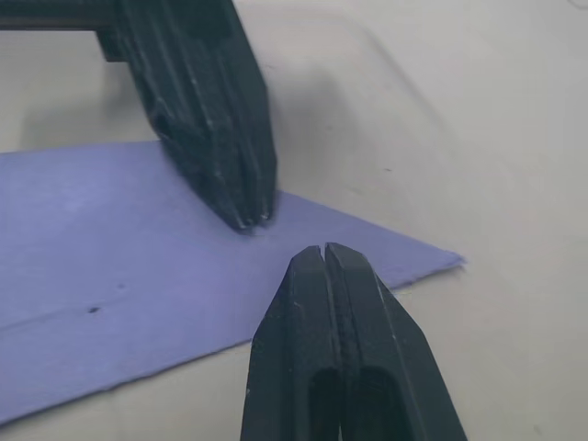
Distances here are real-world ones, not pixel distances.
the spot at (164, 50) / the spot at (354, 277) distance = 7.5 cm
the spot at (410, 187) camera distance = 12.4 cm
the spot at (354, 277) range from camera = 7.4 cm
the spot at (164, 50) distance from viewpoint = 9.3 cm
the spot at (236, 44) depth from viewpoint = 9.9 cm
